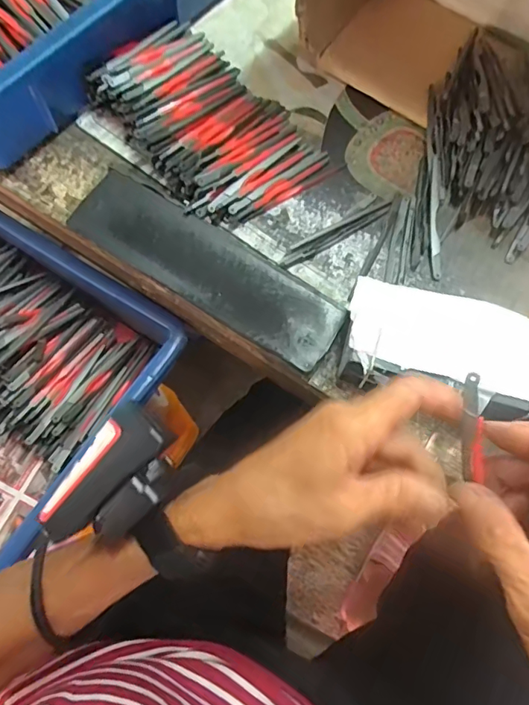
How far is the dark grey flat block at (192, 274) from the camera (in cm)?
35.9
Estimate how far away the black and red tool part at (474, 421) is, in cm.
23.7
